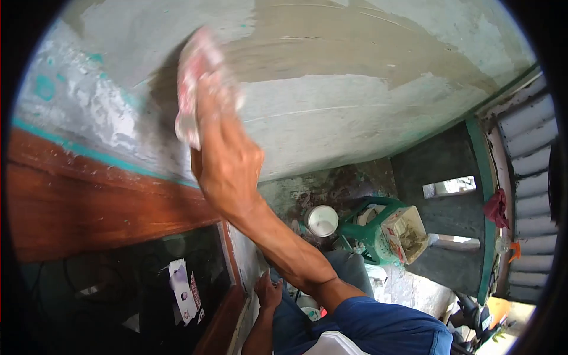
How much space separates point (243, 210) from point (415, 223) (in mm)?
847

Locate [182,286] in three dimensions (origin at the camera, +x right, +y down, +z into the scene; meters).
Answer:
(-0.207, 0.209, 0.278)

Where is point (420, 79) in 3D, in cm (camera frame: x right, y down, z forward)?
(30.5, -23.0, 27.8)

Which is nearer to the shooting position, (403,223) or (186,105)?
(186,105)

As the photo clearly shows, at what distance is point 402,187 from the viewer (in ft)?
4.066

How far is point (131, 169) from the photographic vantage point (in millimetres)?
200

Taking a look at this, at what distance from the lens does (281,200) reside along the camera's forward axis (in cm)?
124.8

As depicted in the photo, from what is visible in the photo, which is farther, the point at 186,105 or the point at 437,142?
the point at 437,142

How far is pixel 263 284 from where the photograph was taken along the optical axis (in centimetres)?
63.3

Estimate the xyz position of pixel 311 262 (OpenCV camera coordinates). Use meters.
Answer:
(0.046, 0.142, 0.295)

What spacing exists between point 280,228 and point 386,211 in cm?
82.6

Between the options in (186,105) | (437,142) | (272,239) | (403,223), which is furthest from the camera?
(437,142)

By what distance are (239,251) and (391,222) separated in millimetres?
667

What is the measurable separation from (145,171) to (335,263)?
0.828 meters

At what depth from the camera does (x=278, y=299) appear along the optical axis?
58.0cm

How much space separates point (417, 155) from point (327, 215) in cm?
80.4

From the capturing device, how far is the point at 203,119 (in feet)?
0.509

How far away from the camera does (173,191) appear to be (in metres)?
0.318

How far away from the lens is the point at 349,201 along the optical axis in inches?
49.52

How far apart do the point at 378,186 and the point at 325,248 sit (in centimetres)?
63.3

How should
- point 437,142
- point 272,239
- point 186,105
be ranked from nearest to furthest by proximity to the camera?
1. point 186,105
2. point 272,239
3. point 437,142

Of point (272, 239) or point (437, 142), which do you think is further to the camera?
point (437, 142)

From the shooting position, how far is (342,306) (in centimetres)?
22.9
